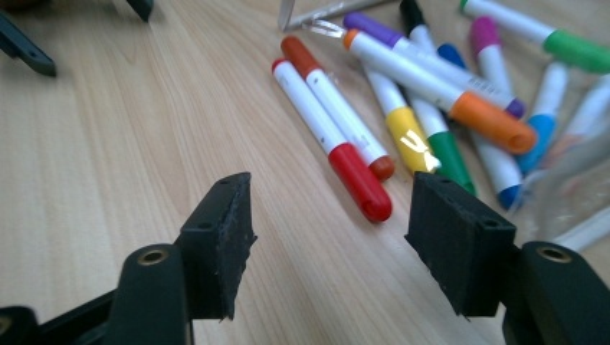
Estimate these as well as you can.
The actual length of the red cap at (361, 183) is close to 4.8 cm.
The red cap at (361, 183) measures 1.5 cm across.
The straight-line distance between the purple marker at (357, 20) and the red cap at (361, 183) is 12.7 cm.
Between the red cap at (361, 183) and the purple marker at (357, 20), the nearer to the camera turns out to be the red cap.
